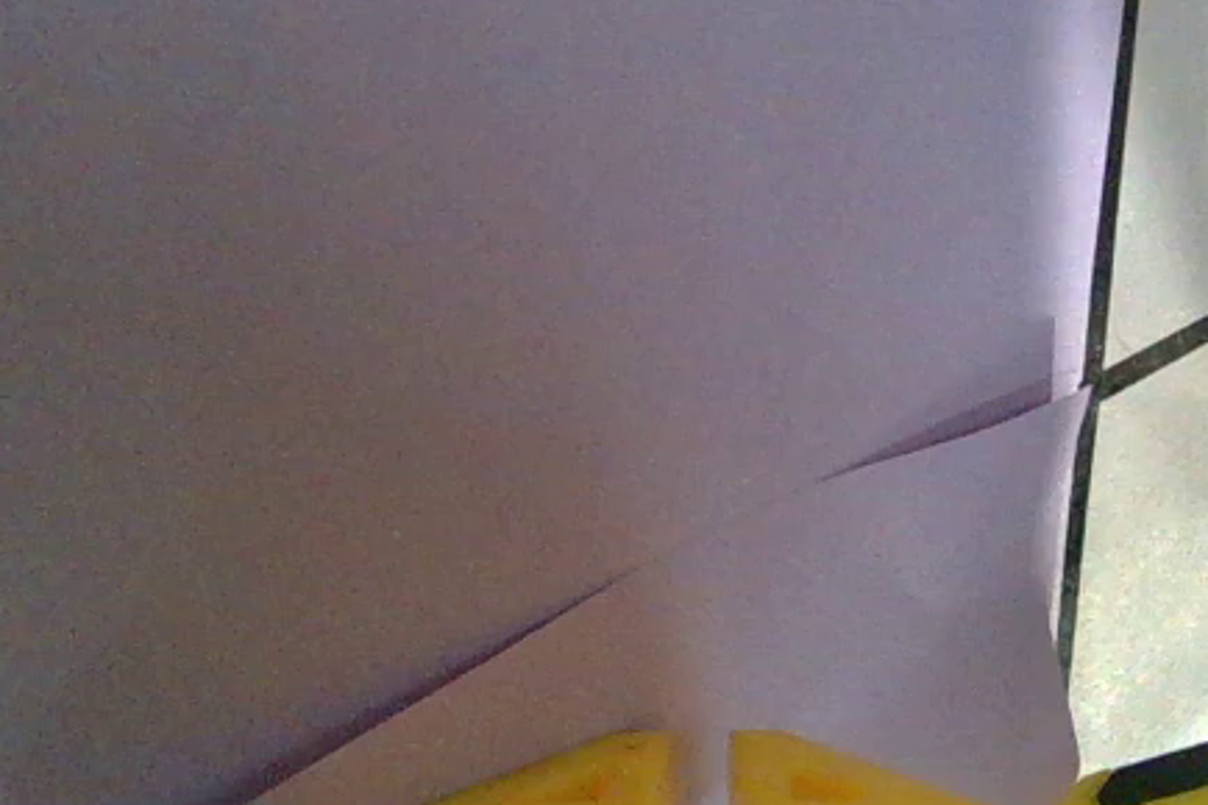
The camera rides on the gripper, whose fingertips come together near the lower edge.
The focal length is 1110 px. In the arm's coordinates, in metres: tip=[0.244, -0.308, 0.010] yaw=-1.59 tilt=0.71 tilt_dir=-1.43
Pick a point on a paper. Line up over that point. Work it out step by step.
Paper: at (867, 616)
Spot straight below the gripper: (675, 769)
Offset right in the picture ≈ 0.023 m
Offset up in the picture ≈ 0.005 m
Picture right, in the arm's axes = (cos(yaw), sin(yaw)) = (cos(-1.59), sin(-1.59)) = (-0.019, -1.000)
Picture up, in the arm's axes = (-sin(yaw), cos(yaw)) = (1.000, -0.019)
Move = offset right × picture right + offset up × picture up = 0.023 × (-0.019, -1.000) + 0.005 × (1.000, -0.019) = (0.005, -0.023) m
Goal = tip + move = (0.244, -0.308) + (0.005, -0.023) = (0.249, -0.331) m
Distance to move = √(0.005² + (-0.023)²) = 0.024 m
Lined up before the move (within 0.02 m)? 0.024 ≥ 0.02, so no
